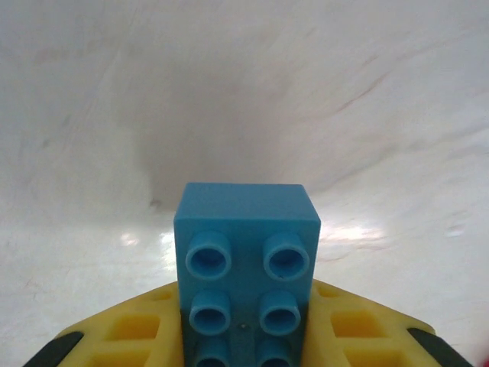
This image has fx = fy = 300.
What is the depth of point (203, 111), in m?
0.111
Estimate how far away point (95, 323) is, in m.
0.065
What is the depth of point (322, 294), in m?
0.080
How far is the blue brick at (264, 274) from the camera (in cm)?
6.7
